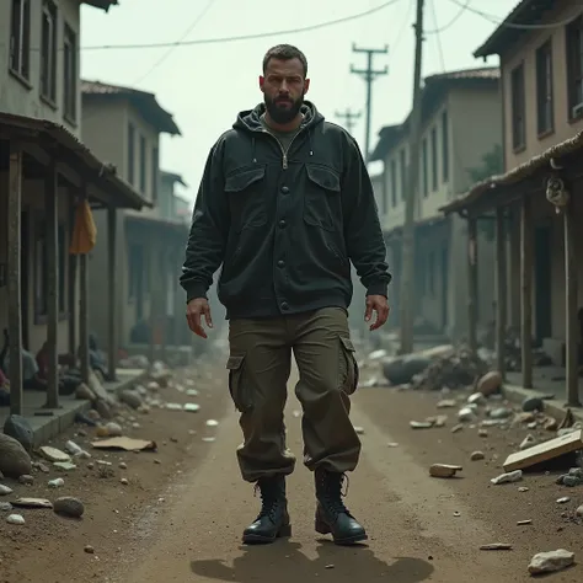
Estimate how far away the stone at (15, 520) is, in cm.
555.5
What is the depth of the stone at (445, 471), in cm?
787.9
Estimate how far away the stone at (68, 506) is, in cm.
596.9
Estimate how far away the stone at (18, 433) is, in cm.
801.6
